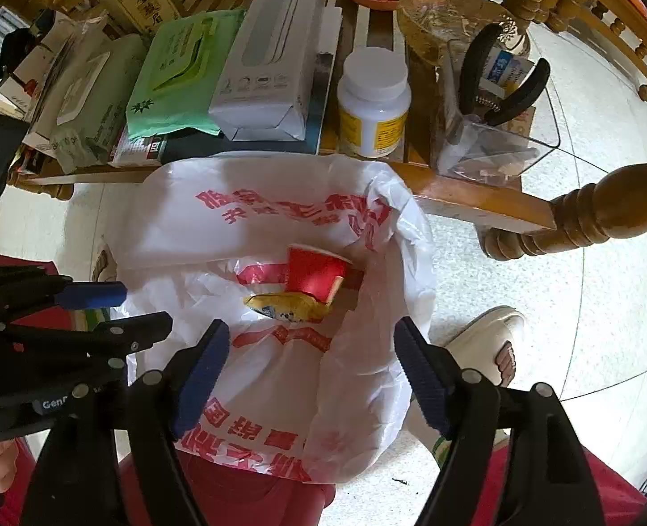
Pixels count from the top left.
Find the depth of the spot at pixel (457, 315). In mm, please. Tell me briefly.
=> 368 mm.
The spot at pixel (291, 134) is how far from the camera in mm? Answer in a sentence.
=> The spot at pixel (291, 134) sits about 187 mm away.
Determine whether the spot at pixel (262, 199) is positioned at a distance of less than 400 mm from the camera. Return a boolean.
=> true
